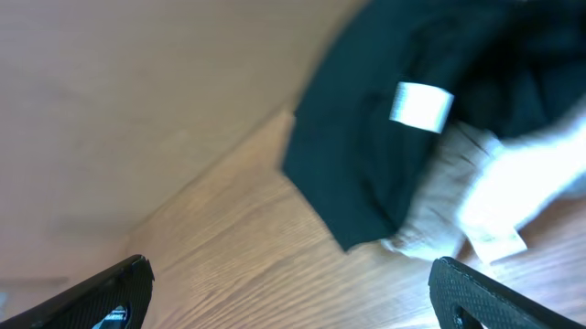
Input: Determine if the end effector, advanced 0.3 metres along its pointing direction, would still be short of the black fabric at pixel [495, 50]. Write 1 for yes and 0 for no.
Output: 0
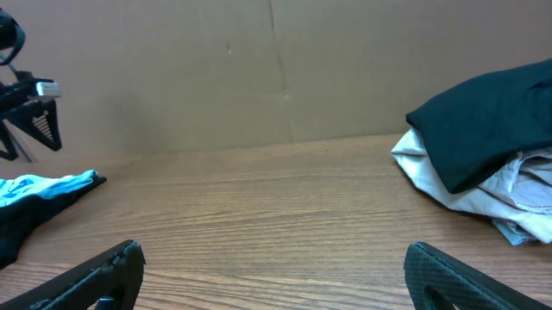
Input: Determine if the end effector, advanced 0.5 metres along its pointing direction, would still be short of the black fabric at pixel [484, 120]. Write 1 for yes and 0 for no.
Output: 0
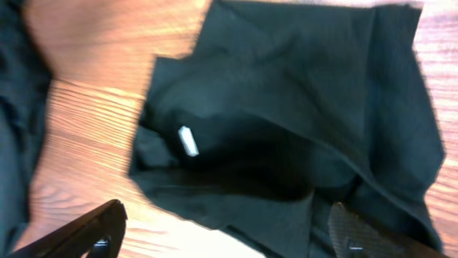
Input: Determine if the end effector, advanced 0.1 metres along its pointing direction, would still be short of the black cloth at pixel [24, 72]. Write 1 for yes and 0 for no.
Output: 1
